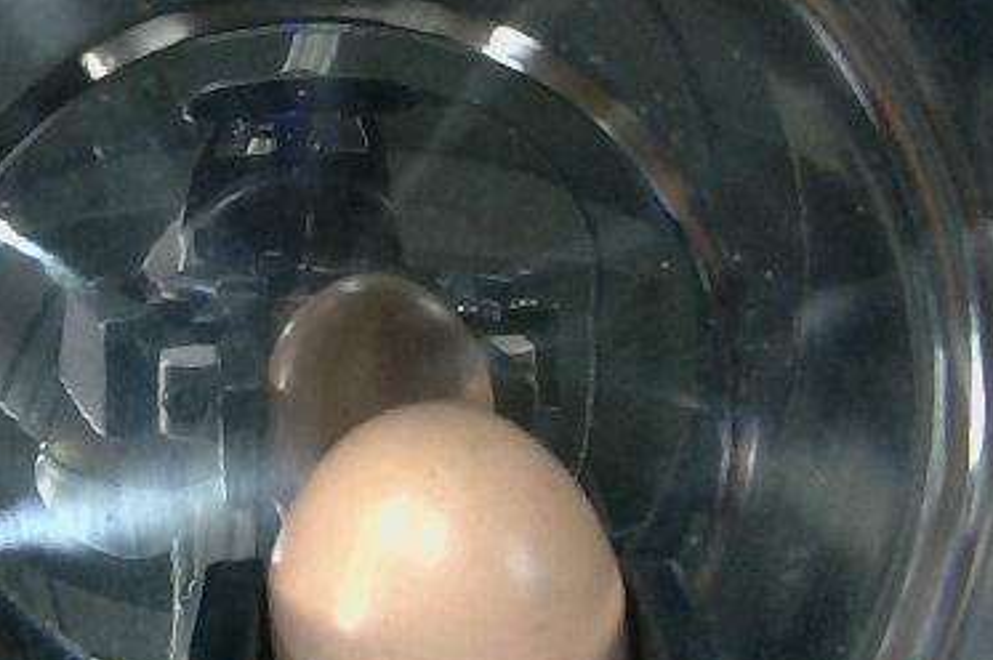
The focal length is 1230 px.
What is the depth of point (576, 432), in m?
0.18
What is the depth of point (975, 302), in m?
0.17
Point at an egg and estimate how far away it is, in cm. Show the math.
Position in the image: (440, 576)
Edges: (270, 616), (621, 616)
Span in the image = 621 - 270 = 351 px
Physical span: about 3.9 cm
Depth = focal length * physical span / span in the image = 1230 * 3.9 / 351 = 13.7 cm
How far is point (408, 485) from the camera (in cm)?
13.1
